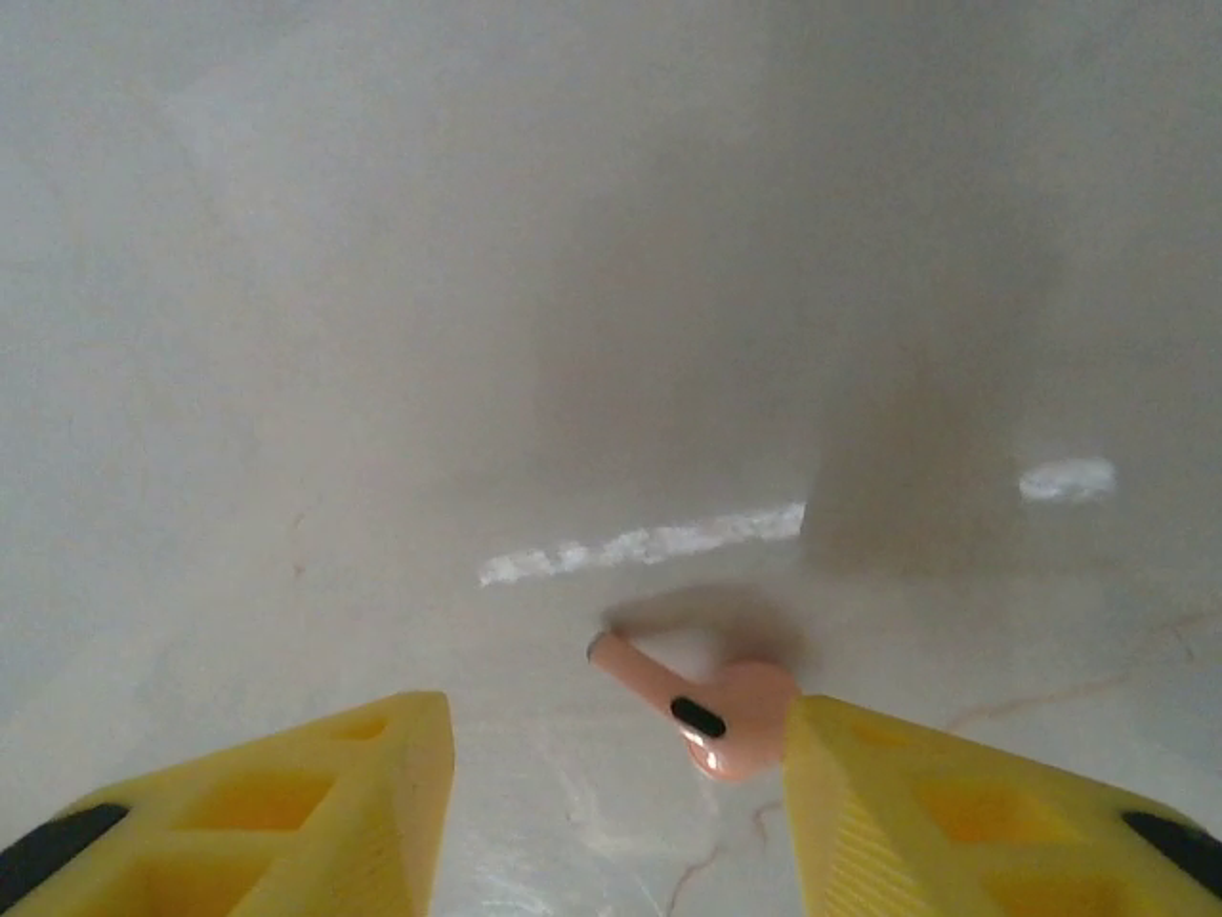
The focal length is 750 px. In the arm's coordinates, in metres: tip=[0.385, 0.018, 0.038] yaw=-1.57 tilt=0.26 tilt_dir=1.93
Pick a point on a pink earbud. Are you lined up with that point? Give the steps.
Pink earbud: pixel (707, 711)
Where the gripper would land: (655, 602)
Offset right in the image: about 0.010 m
Offset up in the image: about -0.007 m
Image right, in the arm's axes = (cos(yaw), sin(yaw)) = (cos(-1.57), sin(-1.57)) = (0.001, -1.000)
Image up, in the arm's axes = (-sin(yaw), cos(yaw)) = (1.000, 0.001)
Move = offset right * image right + offset up * image up = 0.010 * (0.001, -1.000) + (-0.007) * (1.000, 0.001) = (-0.007, -0.010) m
New position = tip + move = (0.385, 0.018) + (-0.007, -0.010) = (0.378, 0.008) m
Length of the move = sqrt((-0.007)^2 + (-0.010)^2) = 0.012 m
Lined up (within 0.02 m)? 0.012 < 0.02, so yes
